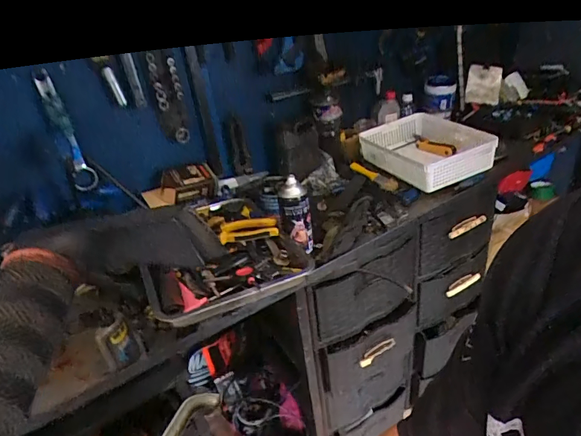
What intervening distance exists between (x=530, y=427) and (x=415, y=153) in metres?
1.136

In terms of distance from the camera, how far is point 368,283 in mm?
1006

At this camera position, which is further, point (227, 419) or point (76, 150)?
point (227, 419)

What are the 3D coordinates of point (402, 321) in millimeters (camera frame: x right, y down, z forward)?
(306, 284, 1128)

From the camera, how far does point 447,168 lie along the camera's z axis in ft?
3.446

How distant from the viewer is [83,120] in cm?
95.0

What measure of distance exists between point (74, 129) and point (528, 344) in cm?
92.6

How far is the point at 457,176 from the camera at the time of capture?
3.561ft

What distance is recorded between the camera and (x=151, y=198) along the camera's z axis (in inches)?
40.24

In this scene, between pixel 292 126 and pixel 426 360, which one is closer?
pixel 292 126

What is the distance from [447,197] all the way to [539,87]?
80.3 centimetres

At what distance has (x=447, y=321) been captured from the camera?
129.7 centimetres

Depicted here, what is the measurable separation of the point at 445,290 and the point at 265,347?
2.198ft

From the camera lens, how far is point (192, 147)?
3.551ft

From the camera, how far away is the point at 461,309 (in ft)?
4.341

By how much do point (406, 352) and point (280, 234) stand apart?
2.127 ft

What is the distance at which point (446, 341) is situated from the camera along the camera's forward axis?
130.5cm

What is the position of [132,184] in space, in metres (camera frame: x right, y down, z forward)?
(-0.404, -0.086, 1.073)

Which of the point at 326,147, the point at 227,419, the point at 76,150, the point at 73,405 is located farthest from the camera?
the point at 227,419

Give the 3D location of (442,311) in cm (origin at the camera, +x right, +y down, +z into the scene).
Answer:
(47.2, 28.9, 127.3)

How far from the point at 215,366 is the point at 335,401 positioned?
0.493m

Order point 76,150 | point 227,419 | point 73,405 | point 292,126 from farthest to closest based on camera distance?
point 227,419 > point 292,126 > point 76,150 > point 73,405
